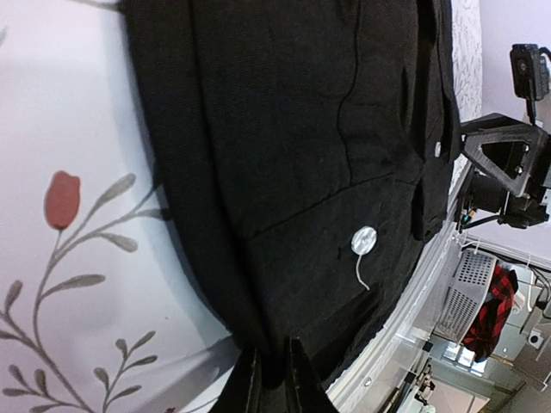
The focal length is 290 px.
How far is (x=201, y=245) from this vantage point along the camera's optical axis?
6.6 cm

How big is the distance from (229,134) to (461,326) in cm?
94.0

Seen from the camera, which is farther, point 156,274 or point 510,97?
point 510,97

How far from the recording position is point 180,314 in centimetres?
7.2

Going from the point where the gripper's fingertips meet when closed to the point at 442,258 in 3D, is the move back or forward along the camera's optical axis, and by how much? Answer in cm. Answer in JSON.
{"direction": "forward", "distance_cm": 27.0}

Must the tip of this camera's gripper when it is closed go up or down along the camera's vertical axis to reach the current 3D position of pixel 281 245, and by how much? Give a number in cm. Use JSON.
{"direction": "up", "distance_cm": 4.0}

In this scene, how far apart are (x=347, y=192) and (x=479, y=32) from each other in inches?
22.71

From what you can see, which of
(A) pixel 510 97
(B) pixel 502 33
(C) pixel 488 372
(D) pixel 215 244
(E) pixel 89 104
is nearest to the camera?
(E) pixel 89 104

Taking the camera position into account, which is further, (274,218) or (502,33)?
(502,33)

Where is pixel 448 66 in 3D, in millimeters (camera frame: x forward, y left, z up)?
(192, -144, 111)

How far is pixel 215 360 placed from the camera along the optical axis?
3.40 inches

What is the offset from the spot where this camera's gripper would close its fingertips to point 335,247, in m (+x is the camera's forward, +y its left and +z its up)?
(0.001, -0.020, 0.037)

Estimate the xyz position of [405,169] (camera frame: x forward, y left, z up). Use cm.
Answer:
(11.4, -5.5, 1.4)

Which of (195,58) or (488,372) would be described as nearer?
(195,58)

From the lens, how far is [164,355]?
0.071m

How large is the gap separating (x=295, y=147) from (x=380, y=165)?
42mm

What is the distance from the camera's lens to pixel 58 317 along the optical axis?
1.89 inches

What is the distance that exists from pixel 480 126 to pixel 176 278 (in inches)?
11.29

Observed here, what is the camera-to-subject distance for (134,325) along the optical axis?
0.063 m

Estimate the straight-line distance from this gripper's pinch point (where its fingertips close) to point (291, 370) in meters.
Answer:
0.022

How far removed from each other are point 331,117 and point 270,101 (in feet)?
0.080

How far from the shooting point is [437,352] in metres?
3.170

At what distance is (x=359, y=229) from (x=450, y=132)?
156 millimetres

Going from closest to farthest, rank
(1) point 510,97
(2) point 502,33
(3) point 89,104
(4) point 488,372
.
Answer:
(3) point 89,104 → (2) point 502,33 → (1) point 510,97 → (4) point 488,372

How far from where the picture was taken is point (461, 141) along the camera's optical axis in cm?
22.9

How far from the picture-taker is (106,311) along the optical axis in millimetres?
56

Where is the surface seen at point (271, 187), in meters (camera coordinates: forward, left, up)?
(0.072, 0.000, 0.004)
